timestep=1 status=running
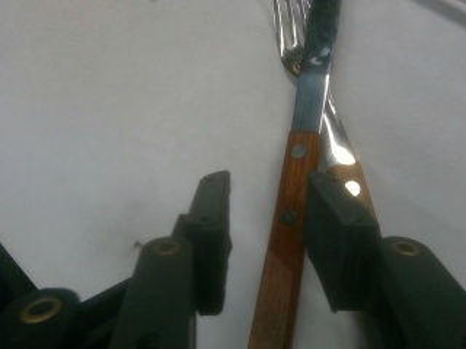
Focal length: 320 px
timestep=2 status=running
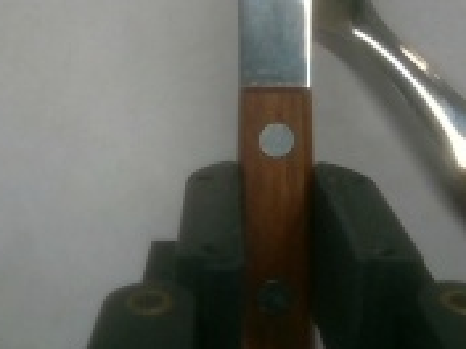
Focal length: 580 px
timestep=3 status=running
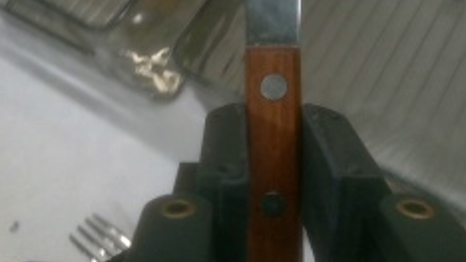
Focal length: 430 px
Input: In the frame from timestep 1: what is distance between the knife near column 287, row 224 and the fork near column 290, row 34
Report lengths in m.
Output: 0.102 m
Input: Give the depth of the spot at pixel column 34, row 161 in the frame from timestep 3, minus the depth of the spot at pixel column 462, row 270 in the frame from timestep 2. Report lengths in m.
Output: 0.118 m
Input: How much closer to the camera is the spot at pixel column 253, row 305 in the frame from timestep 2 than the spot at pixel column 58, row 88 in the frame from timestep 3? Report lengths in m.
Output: 0.172 m
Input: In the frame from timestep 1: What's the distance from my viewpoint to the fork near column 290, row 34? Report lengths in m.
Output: 0.160 m
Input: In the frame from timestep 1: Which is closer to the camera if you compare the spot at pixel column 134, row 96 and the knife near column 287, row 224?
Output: the knife near column 287, row 224
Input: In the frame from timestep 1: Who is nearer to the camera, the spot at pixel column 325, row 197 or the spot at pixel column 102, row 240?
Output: the spot at pixel column 325, row 197
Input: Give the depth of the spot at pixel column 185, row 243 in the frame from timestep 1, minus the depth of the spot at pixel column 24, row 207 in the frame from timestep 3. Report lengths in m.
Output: -0.164 m
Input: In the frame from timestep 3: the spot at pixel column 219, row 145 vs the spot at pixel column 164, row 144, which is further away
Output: the spot at pixel column 164, row 144
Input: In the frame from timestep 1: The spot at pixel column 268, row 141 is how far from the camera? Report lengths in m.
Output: 0.147 m
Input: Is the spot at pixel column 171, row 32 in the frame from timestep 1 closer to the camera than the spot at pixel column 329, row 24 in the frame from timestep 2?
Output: no
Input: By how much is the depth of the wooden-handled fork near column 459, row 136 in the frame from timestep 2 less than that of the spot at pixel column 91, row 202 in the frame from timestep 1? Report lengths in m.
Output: 0.024 m
